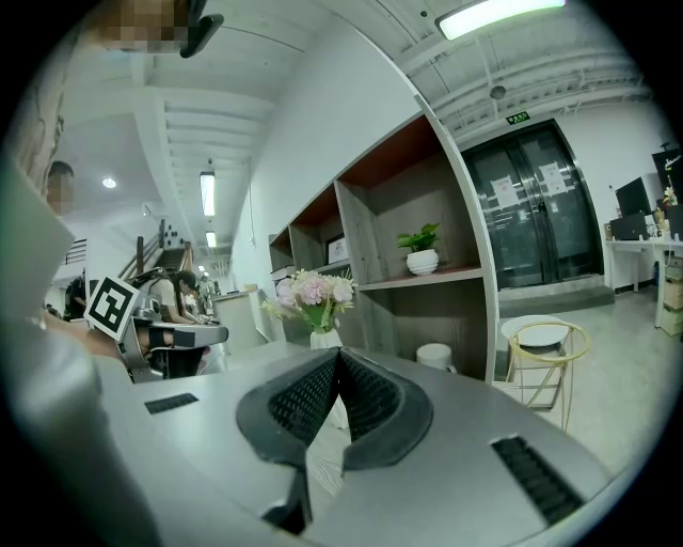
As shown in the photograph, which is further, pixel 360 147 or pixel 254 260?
pixel 254 260

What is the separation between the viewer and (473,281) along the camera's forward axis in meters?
0.290

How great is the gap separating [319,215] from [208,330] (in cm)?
52.0

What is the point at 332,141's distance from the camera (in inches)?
22.11

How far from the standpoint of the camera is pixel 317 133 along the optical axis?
0.630 m

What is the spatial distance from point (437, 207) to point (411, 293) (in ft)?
0.728

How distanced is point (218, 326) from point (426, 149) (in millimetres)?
502

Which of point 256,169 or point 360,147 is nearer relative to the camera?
point 360,147

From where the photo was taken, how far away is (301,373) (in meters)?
0.075

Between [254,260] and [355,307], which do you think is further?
[254,260]

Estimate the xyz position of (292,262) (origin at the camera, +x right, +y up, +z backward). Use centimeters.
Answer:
(-27.9, 5.3, -92.1)

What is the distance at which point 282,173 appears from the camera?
961 mm

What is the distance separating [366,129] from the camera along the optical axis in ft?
1.412

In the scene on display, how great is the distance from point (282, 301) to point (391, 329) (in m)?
0.316

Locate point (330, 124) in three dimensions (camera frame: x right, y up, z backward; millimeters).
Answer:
(-44, 636, -555)

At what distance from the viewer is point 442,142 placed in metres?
0.184

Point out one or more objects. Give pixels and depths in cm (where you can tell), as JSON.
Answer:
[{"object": "potted plant", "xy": [419, 251], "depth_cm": 31.3}, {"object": "flowers", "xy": [313, 291], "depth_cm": 23.7}, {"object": "yellow-framed round stand", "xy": [544, 347]}]

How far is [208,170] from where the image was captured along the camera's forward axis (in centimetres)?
170.2
